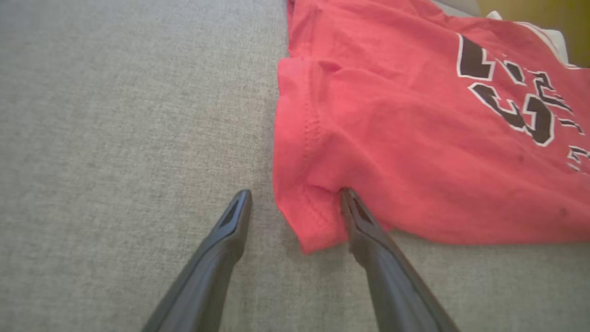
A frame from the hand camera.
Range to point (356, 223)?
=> About 8.4cm.
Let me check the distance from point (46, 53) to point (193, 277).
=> About 15.0cm.
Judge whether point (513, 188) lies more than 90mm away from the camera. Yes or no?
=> Yes.
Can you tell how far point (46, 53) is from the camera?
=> About 11.2cm.
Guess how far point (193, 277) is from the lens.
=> About 6.2cm.
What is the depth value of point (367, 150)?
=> About 10.8cm.
